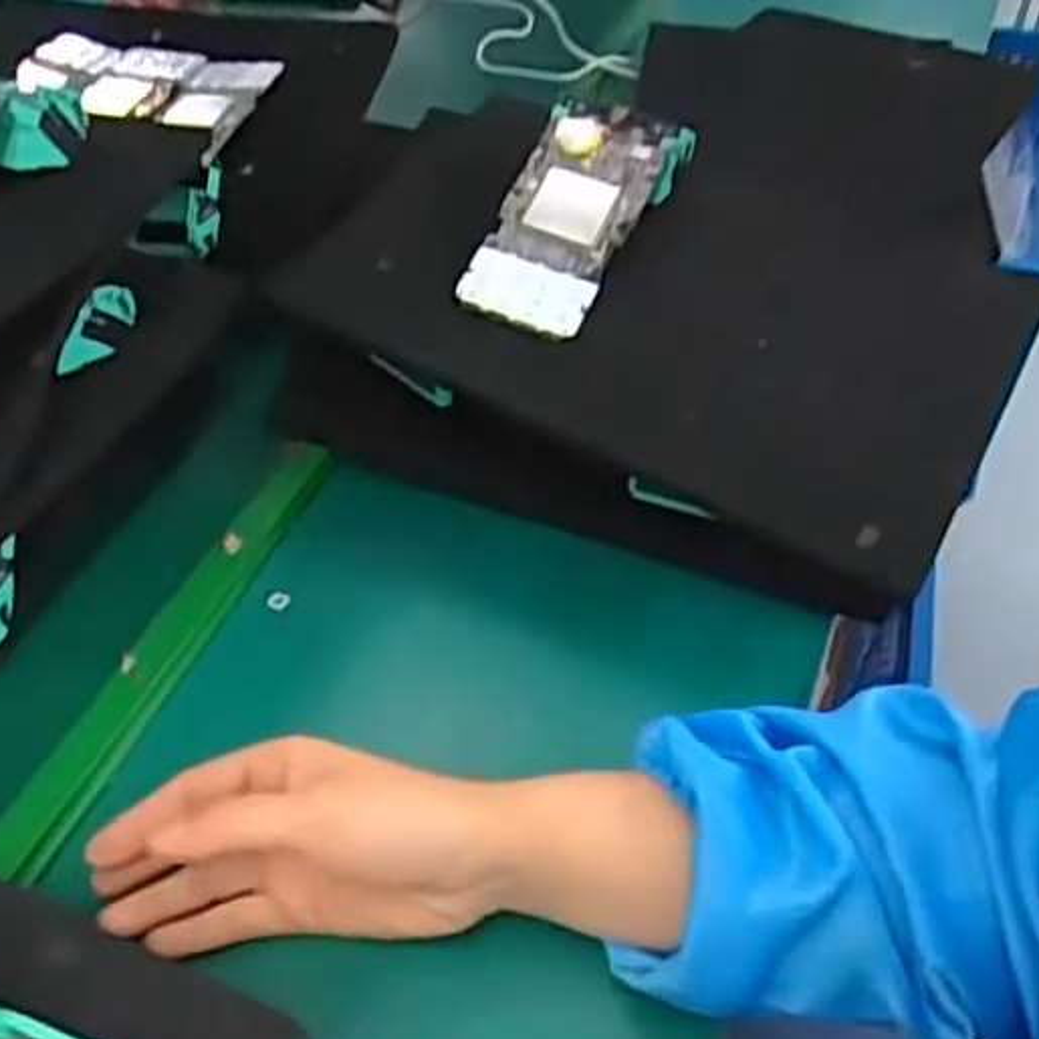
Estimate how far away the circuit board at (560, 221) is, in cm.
58.8
